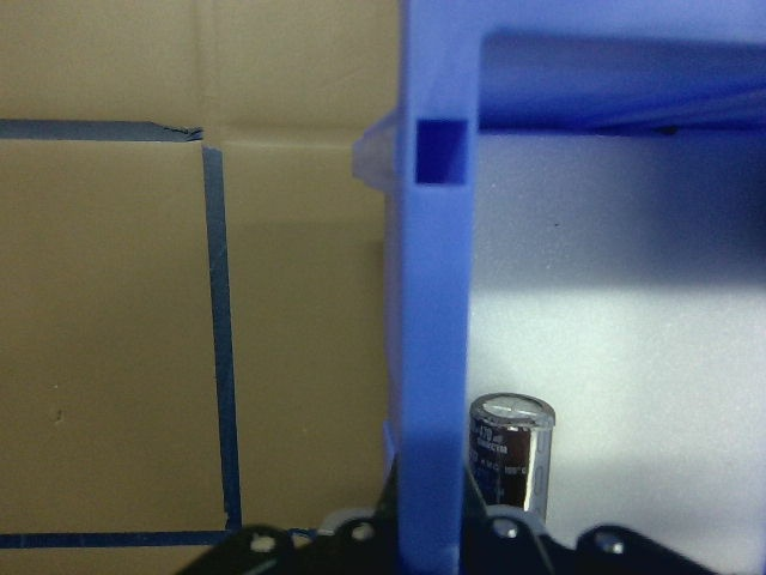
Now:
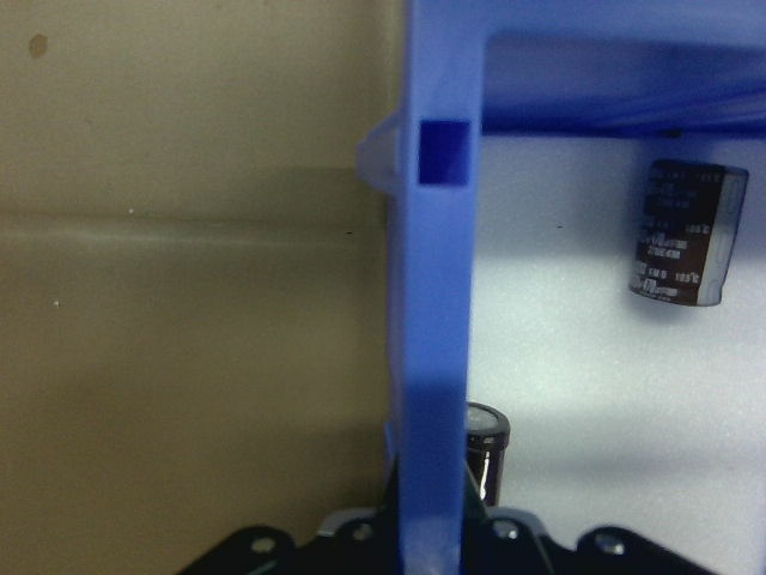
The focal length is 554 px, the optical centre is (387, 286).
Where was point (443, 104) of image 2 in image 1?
moved
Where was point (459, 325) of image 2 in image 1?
moved
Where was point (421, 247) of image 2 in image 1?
moved
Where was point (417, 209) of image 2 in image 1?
moved
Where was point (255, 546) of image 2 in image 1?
on the gripper
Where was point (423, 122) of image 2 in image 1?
moved
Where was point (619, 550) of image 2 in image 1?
on the gripper
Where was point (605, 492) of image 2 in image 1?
out of view
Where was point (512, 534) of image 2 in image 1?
on the gripper
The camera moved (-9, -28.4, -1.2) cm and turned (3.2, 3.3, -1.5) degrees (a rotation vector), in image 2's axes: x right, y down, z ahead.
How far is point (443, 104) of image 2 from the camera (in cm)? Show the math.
Same point in image 1: it moved, so can't triangulate
Depth: about 8.4 cm
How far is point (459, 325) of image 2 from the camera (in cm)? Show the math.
Same point in image 1: it moved, so can't triangulate
Depth: about 9.0 cm
